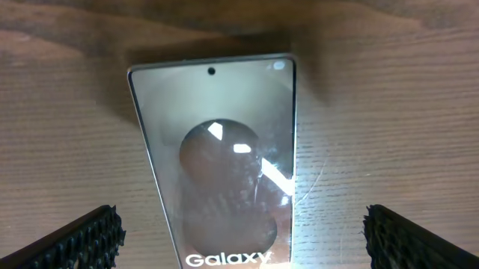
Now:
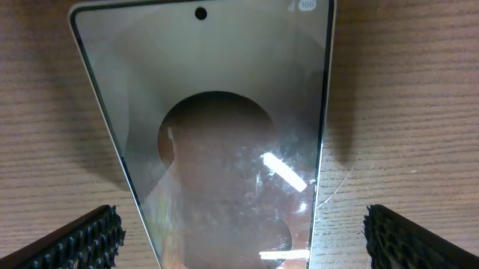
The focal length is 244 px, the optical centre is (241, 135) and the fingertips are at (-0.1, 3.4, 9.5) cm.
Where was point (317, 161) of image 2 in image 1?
[292, 167]
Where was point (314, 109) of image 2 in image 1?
[288, 130]
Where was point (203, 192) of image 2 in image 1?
[210, 190]
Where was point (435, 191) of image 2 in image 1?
[387, 190]
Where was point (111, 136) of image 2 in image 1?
[148, 151]
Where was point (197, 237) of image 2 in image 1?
[205, 226]
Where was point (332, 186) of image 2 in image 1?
[307, 186]
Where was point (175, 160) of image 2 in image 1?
[191, 167]
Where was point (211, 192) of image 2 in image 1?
[216, 190]
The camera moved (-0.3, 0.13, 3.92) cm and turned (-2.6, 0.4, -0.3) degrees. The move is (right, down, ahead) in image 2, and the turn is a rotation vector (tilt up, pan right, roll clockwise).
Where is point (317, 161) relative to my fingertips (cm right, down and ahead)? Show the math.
In image 1: (292, 167)
Lens distortion: small
With the camera's turn undone = (292, 167) rotated by (2.6, -0.4, 0.3) degrees = (290, 156)
Parallax in x = 290 − 317 = -27 px
Pixels from centre = 290 − 241 = 49 px
Depth = (focal length × move right − pixels from centre × move ahead) / parallax = (244 × (-0.3) − 49 × 3.92) / (-27) = (-73.2 − 192.08) / (-27) = -265.28 / (-27) = 9.8 cm
Right of the camera = (x − centre x) × depth / focal length = (317 − 241) × 9.8 / 244 = 3.1 cm
Down from the camera = (y − centre y) × depth / focal length = (161 − 135) × 9.8 / 244 = 1.0 cm
Offset = (right, down, depth) − fingertips = (3.1, 1.0, 9.8) − (-0.1, 3.4, 9.5) = (3.2, -2.4, 0.3) cm
If I closed now, would that point be between the fingertips? no
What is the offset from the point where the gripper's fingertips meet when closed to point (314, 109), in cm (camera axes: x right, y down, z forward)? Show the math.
In image 1: (288, 130)
Lens distortion: small
With the camera's turn undone = (288, 130) rotated by (2.6, -0.4, 0.3) degrees = (286, 119)
Parallax in x = 286 − 314 = -28 px
Pixels from centre = 286 − 241 = 45 px
Depth = (focal length × move right − pixels from centre × move ahead) / parallax = (244 × (-0.3) − 45 × 3.92) / (-28) = (-73.2 − 176.4) / (-28) = -249.6 / (-28) = 8.9 cm
Right of the camera = (x − centre x) × depth / focal length = (314 − 241) × 8.9 / 244 = 2.7 cm
Down from the camera = (y − centre y) × depth / focal length = (109 − 135) × 8.9 / 244 = -0.9 cm
Offset = (right, down, depth) − fingertips = (2.7, -0.9, 8.9) − (-0.1, 3.4, 9.5) = (2.8, -4.3, -0.6) cm
If I closed now, would that point be between the fingertips? no
